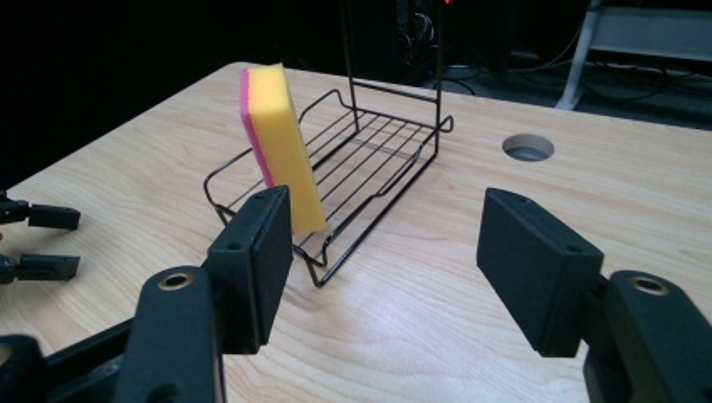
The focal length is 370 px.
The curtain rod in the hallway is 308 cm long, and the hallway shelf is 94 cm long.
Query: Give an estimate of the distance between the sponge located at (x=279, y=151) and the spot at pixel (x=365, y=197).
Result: 5.7 inches.
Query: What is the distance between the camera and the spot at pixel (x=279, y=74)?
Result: 9.6 inches.
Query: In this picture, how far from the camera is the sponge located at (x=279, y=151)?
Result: 9.0 inches.
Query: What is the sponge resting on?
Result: a black wire rack
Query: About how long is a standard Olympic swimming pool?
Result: 50 metres
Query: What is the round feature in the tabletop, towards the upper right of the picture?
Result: a round hole in the table
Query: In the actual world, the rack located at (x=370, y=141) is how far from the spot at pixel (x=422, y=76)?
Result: 60.9 inches.
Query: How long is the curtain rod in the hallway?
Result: 308 cm
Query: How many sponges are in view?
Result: There is one sponge.
